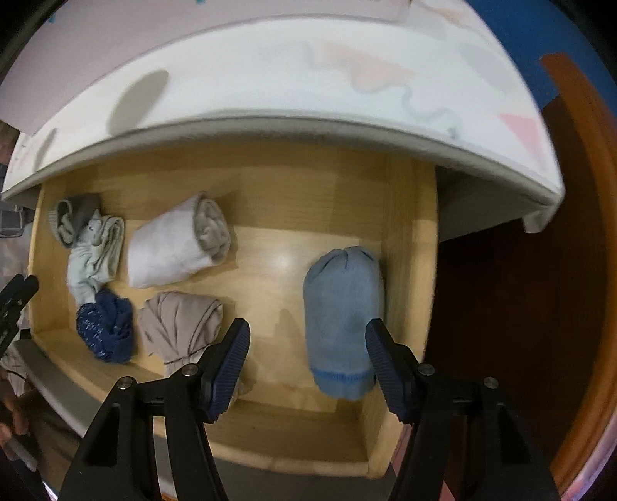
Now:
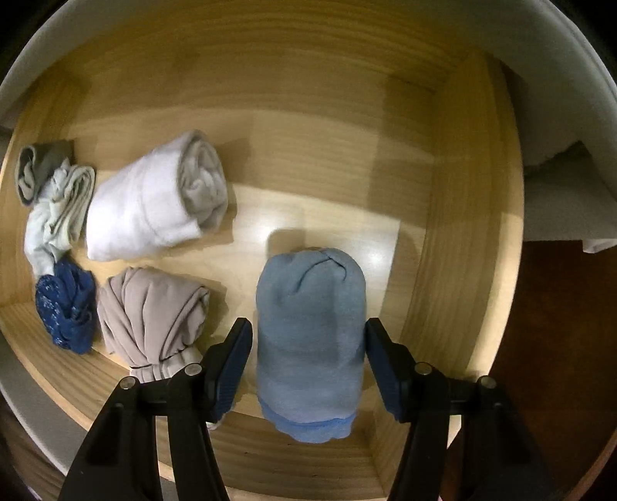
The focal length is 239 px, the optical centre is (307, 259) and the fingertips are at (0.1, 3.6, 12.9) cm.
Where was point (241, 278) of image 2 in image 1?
[246, 293]
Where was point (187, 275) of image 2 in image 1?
[205, 295]
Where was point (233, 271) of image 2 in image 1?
[239, 289]
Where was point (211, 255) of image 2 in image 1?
[222, 278]
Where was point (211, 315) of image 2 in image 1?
[224, 320]
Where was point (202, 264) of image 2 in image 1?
[216, 286]
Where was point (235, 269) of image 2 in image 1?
[241, 287]
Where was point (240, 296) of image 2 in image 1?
[247, 306]
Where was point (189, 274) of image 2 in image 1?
[206, 294]
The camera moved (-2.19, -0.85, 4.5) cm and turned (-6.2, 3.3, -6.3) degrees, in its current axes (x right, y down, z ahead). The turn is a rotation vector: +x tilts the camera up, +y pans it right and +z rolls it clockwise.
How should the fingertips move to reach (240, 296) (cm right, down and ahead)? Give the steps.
Same point in image 1: (247, 306)
Lens distortion: too large to triangulate
Depth ≈ 13.9 cm
Right of the camera ≈ -4.1 cm
Down from the camera ≈ 2.2 cm
Offset = (right, down, depth) - fingertips = (-4.1, 2.2, 13.9) - (0.1, 3.6, 12.9) = (-4.2, -1.4, 1.0) cm
Is that point where the fingertips would close? maybe
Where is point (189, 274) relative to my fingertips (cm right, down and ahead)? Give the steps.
Same point in image 1: (206, 294)
Lens distortion: too large to triangulate
Depth ≈ 13.6 cm
Right of the camera ≈ -7.4 cm
Down from the camera ≈ 1.0 cm
Offset = (right, down, depth) - fingertips = (-7.4, 1.0, 13.6) - (0.1, 3.6, 12.9) = (-7.5, -2.6, 0.7) cm
Is that point where the fingertips would close? no
